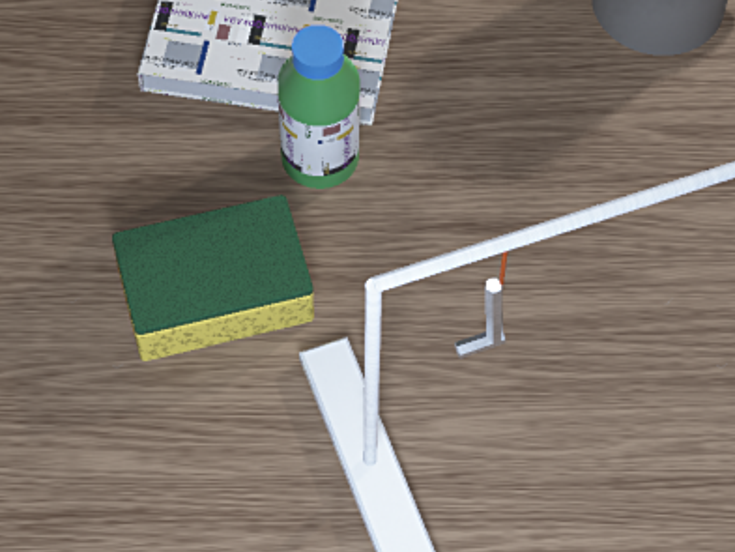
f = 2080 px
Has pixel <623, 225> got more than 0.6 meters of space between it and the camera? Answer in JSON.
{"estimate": true}
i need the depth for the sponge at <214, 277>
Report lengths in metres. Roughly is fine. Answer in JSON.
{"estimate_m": 1.2}
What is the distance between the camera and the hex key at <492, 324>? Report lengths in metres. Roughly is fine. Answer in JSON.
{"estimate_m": 1.1}
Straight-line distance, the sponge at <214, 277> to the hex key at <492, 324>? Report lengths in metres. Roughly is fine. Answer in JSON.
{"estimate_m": 0.2}
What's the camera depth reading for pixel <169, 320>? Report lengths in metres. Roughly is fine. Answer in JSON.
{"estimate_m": 1.2}
